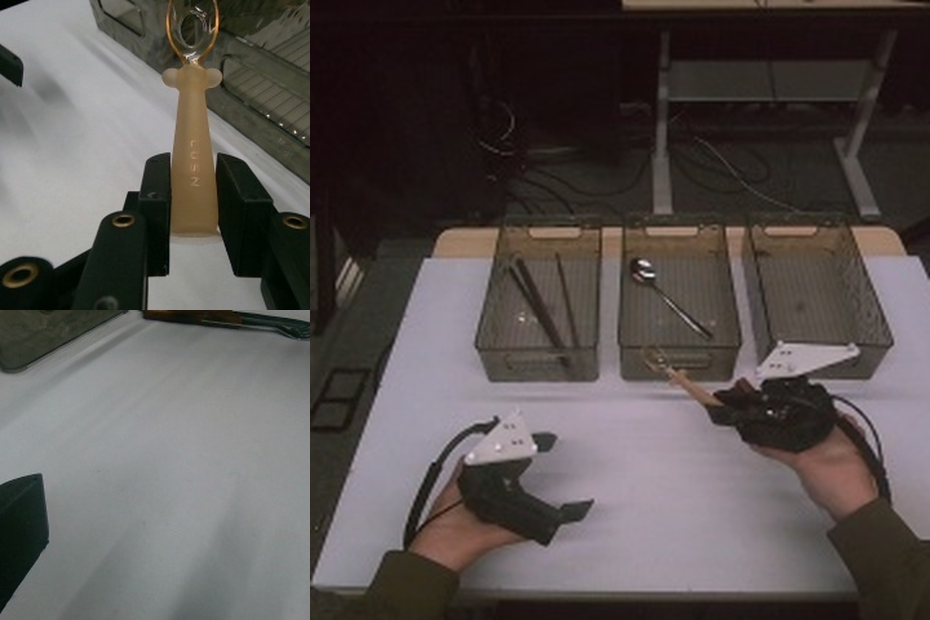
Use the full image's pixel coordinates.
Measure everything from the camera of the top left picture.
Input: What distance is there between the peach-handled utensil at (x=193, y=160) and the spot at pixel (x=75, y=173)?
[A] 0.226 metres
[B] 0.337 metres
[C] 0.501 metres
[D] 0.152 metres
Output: D
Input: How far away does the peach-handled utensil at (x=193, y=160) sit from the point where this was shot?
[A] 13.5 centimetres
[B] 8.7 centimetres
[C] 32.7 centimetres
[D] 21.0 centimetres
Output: B
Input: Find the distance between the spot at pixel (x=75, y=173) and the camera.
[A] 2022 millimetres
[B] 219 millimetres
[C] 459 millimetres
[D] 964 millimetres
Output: B
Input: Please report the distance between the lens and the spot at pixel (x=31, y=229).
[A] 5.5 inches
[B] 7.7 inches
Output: B
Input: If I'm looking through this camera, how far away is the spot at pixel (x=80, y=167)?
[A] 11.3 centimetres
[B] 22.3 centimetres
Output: B
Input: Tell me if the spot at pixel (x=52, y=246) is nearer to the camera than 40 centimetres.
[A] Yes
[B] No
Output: A
